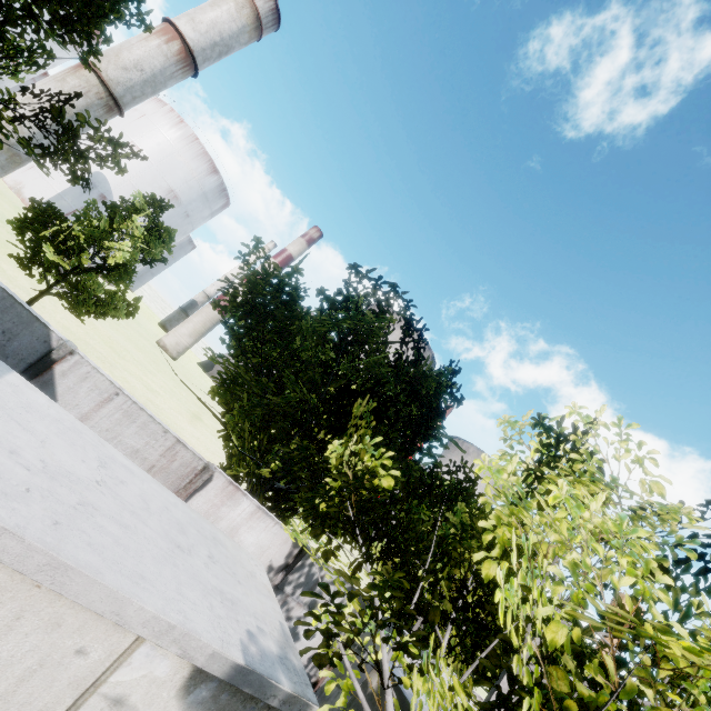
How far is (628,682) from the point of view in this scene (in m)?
2.62

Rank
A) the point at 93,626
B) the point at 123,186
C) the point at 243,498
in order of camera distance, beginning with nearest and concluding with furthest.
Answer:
the point at 93,626
the point at 243,498
the point at 123,186

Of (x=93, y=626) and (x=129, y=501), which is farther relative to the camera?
(x=129, y=501)

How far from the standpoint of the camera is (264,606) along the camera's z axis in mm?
4250

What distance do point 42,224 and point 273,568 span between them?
12.5 meters

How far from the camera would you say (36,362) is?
498cm

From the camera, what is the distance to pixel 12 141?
1446 inches

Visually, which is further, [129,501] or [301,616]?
[301,616]

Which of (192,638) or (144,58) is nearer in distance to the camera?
(192,638)

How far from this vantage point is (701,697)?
2371 millimetres

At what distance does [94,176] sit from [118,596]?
90.8 meters

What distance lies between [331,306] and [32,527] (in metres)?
6.28

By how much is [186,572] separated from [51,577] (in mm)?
1328

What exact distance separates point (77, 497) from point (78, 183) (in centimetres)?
977

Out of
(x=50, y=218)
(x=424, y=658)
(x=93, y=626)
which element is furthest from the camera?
(x=50, y=218)

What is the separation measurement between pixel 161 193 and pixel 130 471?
291ft

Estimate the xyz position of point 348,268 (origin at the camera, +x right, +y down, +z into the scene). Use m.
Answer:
(-0.17, -2.03, 8.26)

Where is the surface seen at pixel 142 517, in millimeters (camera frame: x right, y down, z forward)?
(-2124, 1614, 3549)

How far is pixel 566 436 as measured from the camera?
432 cm

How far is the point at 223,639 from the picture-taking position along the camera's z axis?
3.05m

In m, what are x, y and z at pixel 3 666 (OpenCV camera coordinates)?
(-2.27, 2.00, 2.29)

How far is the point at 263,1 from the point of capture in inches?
1805

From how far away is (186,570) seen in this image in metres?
3.43
